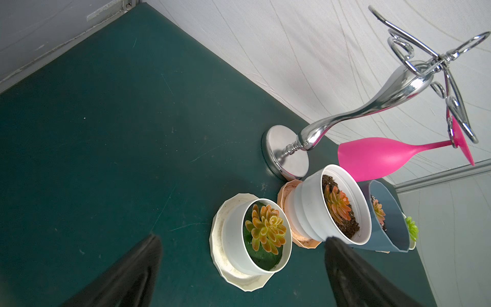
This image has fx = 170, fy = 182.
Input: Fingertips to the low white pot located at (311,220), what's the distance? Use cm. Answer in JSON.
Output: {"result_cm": 24.0}
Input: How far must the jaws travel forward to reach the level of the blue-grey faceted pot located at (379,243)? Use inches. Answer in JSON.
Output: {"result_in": 6.2}
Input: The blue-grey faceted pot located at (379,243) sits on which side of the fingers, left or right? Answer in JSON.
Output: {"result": "right"}
